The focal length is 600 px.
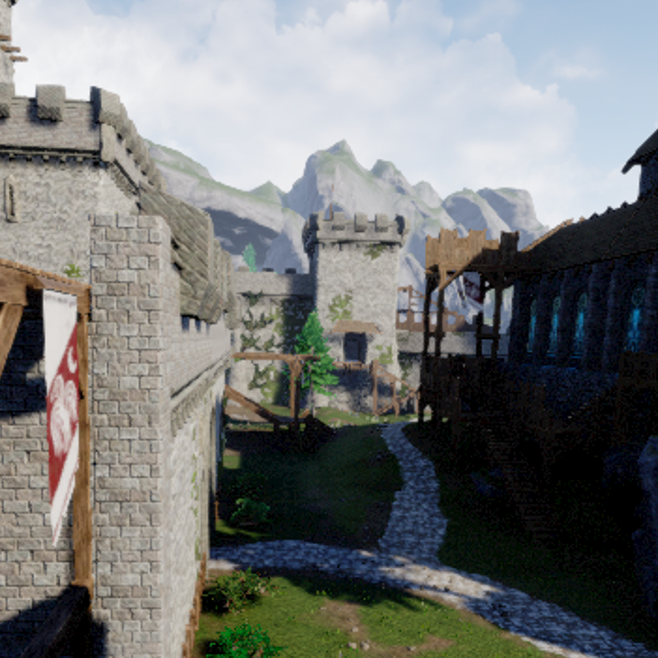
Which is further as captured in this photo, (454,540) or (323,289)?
(323,289)

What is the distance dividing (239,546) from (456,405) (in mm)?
15539

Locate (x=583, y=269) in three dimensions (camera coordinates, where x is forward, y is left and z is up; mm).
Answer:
(36236, -14598, 3184)

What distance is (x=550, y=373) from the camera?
37865 millimetres

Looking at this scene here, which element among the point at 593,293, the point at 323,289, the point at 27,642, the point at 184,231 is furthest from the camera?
the point at 323,289

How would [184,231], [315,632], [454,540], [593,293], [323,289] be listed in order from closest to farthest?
[184,231] < [315,632] < [454,540] < [593,293] < [323,289]

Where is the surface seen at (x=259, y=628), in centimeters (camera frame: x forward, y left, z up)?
(1650, 205, -885)

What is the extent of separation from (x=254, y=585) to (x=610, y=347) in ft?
75.3

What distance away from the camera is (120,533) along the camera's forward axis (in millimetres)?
8488

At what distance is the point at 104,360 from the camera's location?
335 inches

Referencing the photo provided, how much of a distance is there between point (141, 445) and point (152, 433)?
0.24m

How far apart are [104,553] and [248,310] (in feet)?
218

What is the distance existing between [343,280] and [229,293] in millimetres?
51992

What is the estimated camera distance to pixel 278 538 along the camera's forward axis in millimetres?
26796

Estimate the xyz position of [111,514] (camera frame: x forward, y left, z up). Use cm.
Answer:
(847, 325, -277)

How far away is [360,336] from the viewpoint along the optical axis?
72.5 meters

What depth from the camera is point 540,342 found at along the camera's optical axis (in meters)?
40.3

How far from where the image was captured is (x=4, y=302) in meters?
5.60

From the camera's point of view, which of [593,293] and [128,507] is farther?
[593,293]

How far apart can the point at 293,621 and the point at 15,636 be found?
12122 mm

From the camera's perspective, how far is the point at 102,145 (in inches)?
1505

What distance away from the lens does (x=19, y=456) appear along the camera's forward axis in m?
8.33

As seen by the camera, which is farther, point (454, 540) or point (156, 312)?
point (454, 540)
